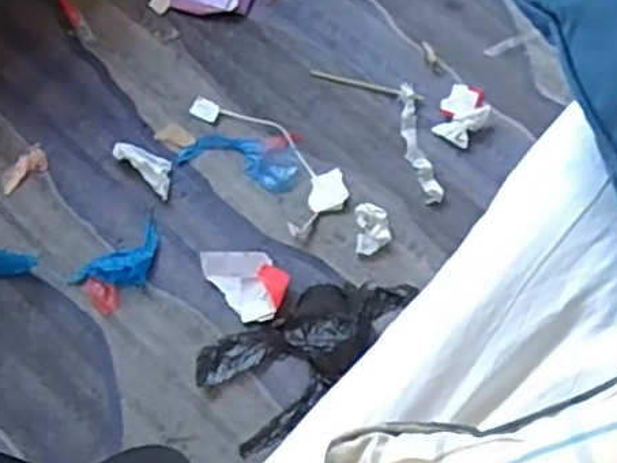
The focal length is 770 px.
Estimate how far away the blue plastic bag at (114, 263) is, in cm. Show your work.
Edges: (74, 283), (154, 219)
Physical size ≈ 15.3 cm
Size in pixels = √((154 - 74)² + (283 - 219)²) = 102 px
Distance from the camera = focal length × physical size / size in pixels = 770 × 15.3 / 102 = 115.5 cm
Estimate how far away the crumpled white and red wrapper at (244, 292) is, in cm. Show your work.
Edges: (204, 278), (289, 278)
Physical size ≈ 12.5 cm
Size in pixels = 289 - 204 = 85 px
Distance from the camera = focal length × physical size / size in pixels = 770 × 12.5 / 85 = 113.2 cm
